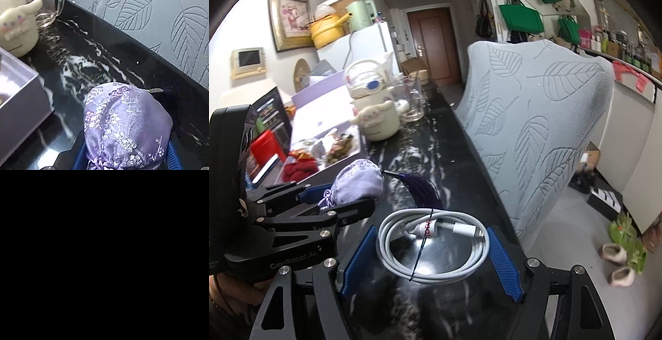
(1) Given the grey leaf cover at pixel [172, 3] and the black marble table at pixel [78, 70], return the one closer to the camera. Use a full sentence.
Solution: Measured from the camera, the closer of the grey leaf cover at pixel [172, 3] and the black marble table at pixel [78, 70] is the black marble table.
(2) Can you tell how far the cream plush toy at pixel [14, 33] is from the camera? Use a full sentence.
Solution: The cream plush toy at pixel [14, 33] lies at roughly 242 mm from the camera.
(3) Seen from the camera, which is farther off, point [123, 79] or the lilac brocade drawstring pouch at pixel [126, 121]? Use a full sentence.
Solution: Of the two, point [123, 79] and the lilac brocade drawstring pouch at pixel [126, 121], the farther is point [123, 79].
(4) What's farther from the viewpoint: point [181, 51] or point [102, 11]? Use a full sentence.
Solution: In terms of distance to the camera, between point [181, 51] and point [102, 11] the larger belongs to point [102, 11].
